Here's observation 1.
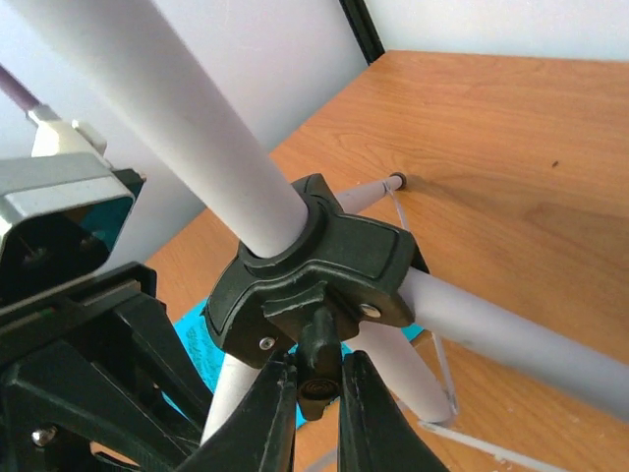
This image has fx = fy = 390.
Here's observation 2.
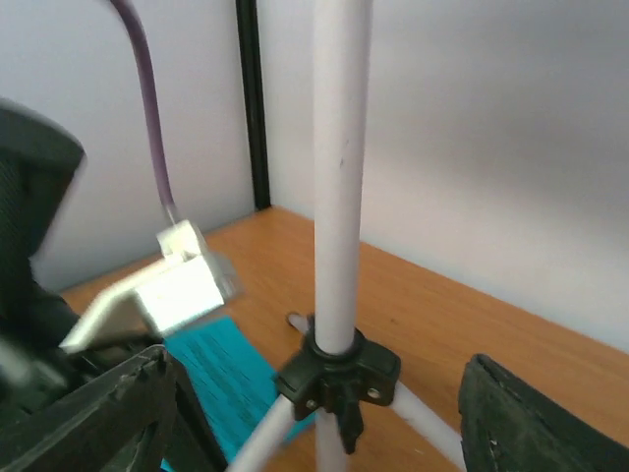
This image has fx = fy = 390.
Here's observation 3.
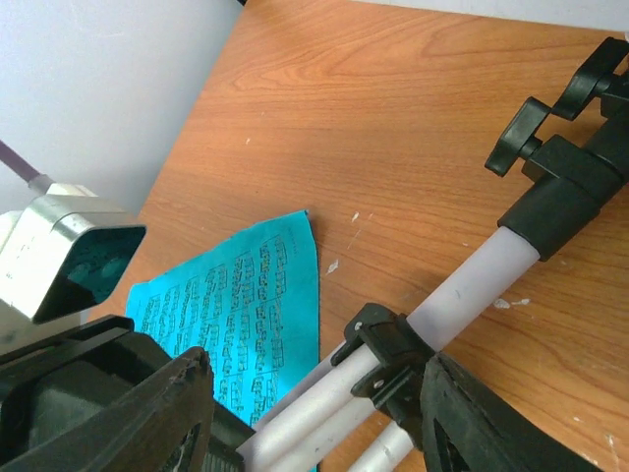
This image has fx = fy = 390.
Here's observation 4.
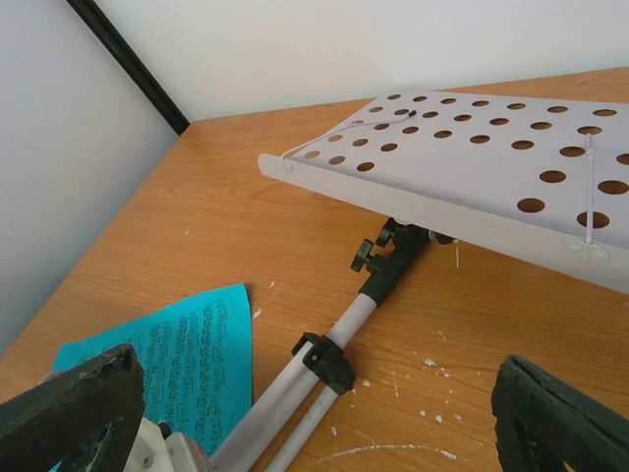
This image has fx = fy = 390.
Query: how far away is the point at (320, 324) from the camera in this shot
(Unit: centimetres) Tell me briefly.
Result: 38.5 cm or so.
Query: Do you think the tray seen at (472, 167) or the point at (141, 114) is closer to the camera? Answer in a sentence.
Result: The tray seen at (472, 167) is the nearer one.
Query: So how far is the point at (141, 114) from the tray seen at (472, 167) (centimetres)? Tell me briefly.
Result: Estimated: 72.8 cm.
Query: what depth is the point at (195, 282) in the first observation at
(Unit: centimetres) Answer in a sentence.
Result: The depth is 50.5 cm.
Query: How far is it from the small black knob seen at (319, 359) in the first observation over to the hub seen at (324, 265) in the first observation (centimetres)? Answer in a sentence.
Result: It's about 2.3 cm.
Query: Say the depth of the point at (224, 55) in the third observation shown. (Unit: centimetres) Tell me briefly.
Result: 59.3 cm from the camera.
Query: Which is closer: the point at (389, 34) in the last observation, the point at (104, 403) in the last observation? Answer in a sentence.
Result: The point at (104, 403) in the last observation is the nearer one.
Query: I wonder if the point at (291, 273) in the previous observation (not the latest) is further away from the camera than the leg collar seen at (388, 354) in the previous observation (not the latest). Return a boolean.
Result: True
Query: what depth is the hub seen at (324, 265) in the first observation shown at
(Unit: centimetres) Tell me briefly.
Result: 9.8 cm.
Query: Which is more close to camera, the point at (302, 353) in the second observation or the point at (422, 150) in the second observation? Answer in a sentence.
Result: Pretty sure it's the point at (302, 353) in the second observation.
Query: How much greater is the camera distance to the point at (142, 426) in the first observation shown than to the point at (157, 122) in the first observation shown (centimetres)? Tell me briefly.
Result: Approximately 5.0 cm.
